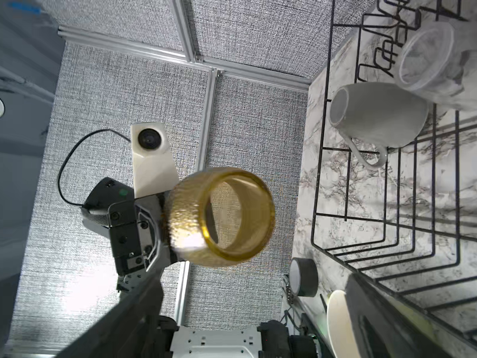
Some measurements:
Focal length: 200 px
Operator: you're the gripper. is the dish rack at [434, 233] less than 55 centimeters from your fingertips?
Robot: yes
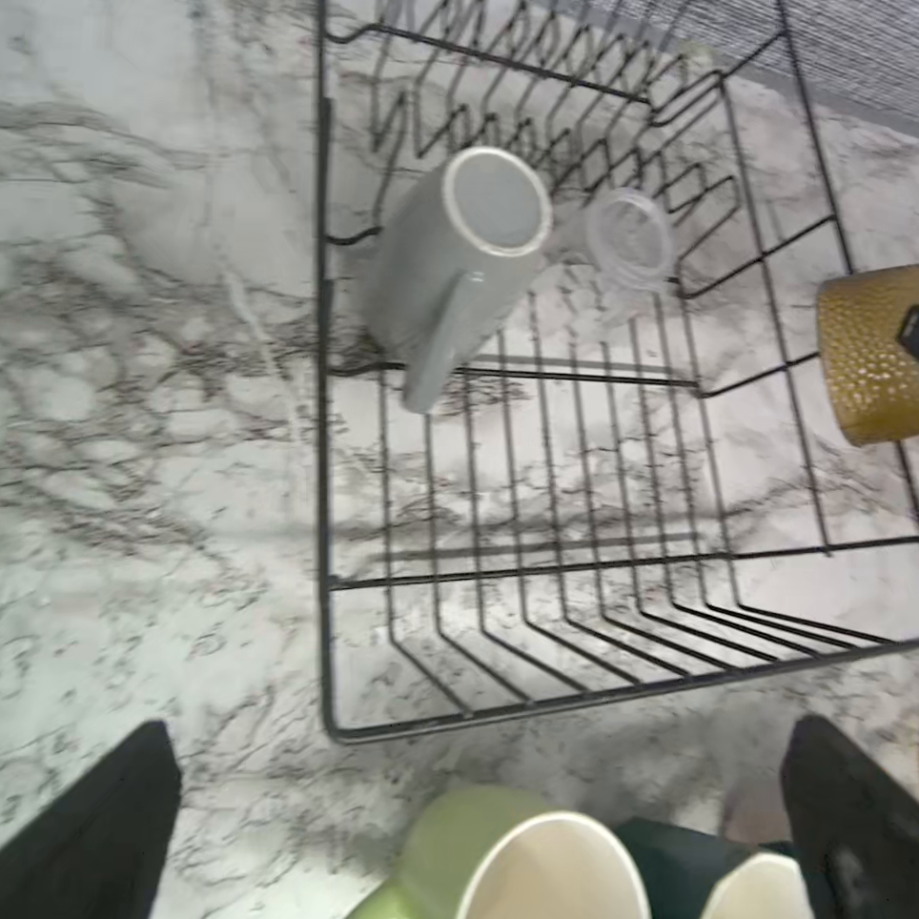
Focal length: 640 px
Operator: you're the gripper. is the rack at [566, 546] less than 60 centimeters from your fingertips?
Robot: yes
